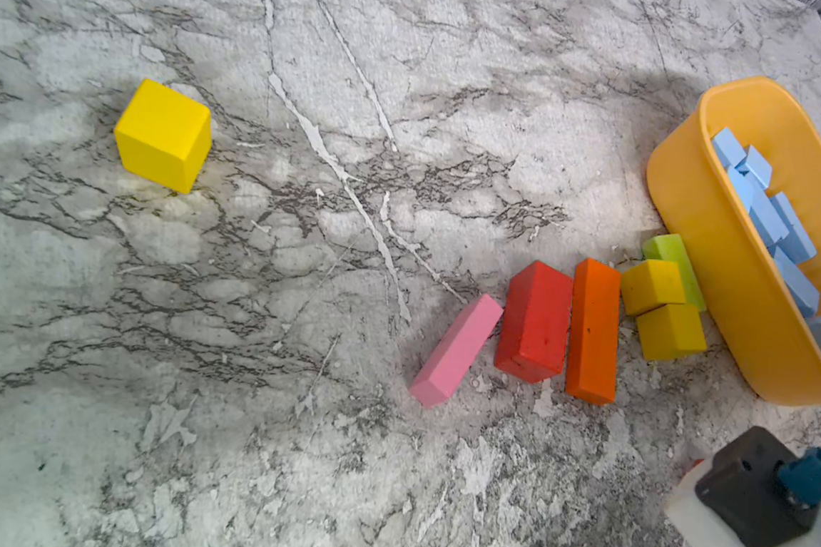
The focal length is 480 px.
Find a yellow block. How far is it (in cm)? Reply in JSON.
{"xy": [668, 328], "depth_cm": 31.5}
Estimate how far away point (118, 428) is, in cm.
19.6
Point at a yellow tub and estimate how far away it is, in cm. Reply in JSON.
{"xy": [763, 328], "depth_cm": 33.6}
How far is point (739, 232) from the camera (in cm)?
32.6
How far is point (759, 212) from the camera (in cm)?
38.9
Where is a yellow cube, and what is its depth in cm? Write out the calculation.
Pixel: (164, 123)
Edge pixels: (145, 177), (182, 95)
Size in pixels = √((182 - 145)² + (177 - 95)²) = 90 px
Physical size ≈ 3.9 cm
Distance from the camera = focal length · physical size / size in pixels = 480 · 3.9 / 90 = 20.8 cm
